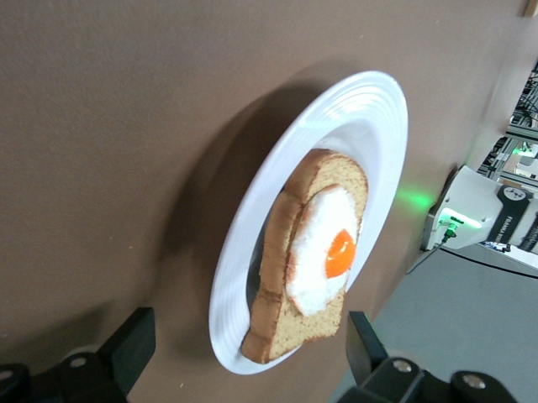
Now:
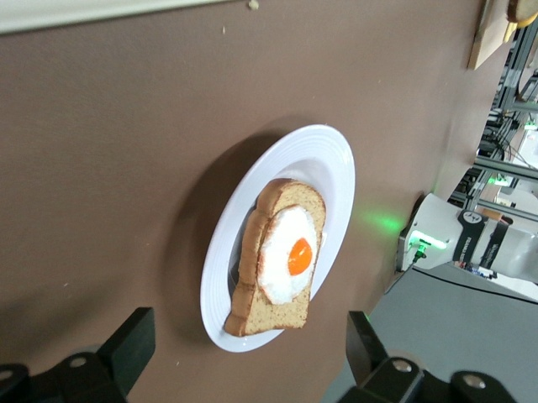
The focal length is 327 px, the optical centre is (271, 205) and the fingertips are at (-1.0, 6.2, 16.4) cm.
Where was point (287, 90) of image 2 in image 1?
[330, 20]
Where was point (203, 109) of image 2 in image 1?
[211, 37]
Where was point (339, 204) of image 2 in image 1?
[383, 181]
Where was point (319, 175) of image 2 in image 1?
[363, 144]
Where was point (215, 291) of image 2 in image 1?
[229, 304]
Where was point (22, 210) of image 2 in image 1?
out of view
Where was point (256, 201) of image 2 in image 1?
[287, 181]
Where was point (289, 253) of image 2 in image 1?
[327, 251]
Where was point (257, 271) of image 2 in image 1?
[286, 277]
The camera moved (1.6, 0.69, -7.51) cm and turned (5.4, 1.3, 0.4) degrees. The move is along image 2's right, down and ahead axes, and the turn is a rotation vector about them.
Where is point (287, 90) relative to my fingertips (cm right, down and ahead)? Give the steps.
In image 1: (330, 20)
Lens distortion: small
With the camera's turn undone = (330, 20) rotated by (-5.4, -1.3, -0.4) degrees = (319, 59)
Shift in x = 319 - 287 = 32 px
Pixels from centre = 319 - 271 = 48 px
Depth = (focal length · move right - pixels from centre · move ahead) / shift = (327 · 1.6 - 48 · (-7.51)) / 32 = (523.2 - (-360.48)) / 32 = 883.68 / 32 = 27.6 cm
Right of the camera = (x - centre x) · depth / focal length = (287 - 271) · 27.6 / 327 = 1.4 cm
Down from the camera = (y - centre y) · depth / focal length = (90 - 205) · 27.6 / 327 = -9.7 cm
Offset = (right, down, depth) - fingertips = (1.4, -9.7, 27.6) - (-1.0, 6.2, 16.4) = (2.4, -15.9, 11.2) cm
Is that point where the fingertips would close? no
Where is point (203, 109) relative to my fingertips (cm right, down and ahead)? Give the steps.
In image 1: (211, 37)
Lens distortion: small
With the camera's turn undone = (211, 37) rotated by (-5.4, -1.3, -0.4) degrees = (205, 74)
Shift in y = 74 - 109 = -35 px
Pixels from centre = 74 - 205 = -131 px
Depth = (focal length · move down - pixels from centre · move ahead) / shift = (327 · 0.69 - (-131) · (-7.51)) / (-35) = (225.63 - 983.81) / (-35) = -758.18 / (-35) = 21.7 cm
Right of the camera = (x - centre x) · depth / focal length = (203 - 271) · 21.7 / 327 = -4.5 cm
Down from the camera = (y - centre y) · depth / focal length = (109 - 205) · 21.7 / 327 = -6.4 cm
Offset = (right, down, depth) - fingertips = (-4.5, -6.4, 21.7) - (-1.0, 6.2, 16.4) = (-3.5, -12.6, 5.3) cm
Is that point where the fingertips would close? no
